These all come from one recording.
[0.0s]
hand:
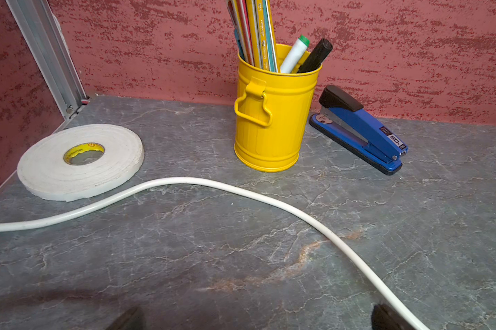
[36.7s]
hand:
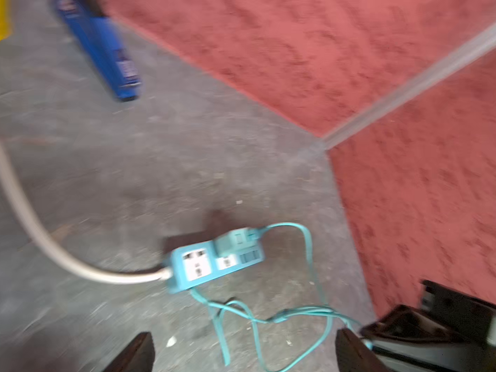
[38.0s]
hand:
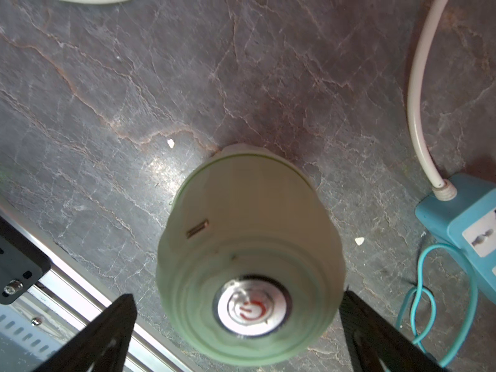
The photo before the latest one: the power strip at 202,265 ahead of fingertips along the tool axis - 7.2 inches
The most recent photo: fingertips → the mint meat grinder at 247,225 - 1.8 inches
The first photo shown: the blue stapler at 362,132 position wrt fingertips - Right 5.8 inches, up 0.2 inches and forward 10.3 inches
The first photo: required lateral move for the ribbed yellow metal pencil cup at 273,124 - Right
